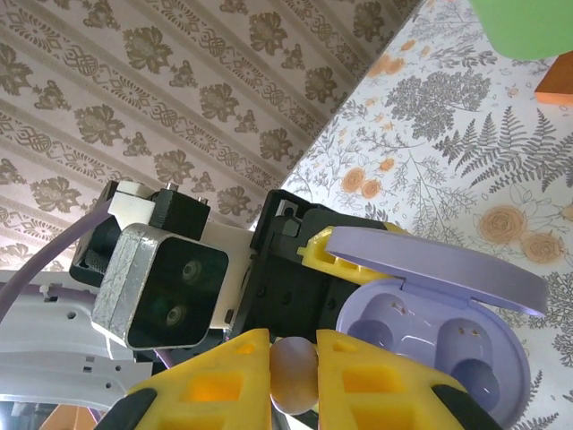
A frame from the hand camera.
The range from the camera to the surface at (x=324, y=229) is 15.0 cm.
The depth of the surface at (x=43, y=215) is 58.2 cm.
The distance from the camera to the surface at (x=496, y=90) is 40.1 cm.
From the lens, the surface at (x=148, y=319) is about 12.0 cm away.
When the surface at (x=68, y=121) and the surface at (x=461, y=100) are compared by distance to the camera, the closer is the surface at (x=461, y=100).
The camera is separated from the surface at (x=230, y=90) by 60.7 cm.
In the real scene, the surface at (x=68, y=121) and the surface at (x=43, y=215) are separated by 17.0 cm, point to point.
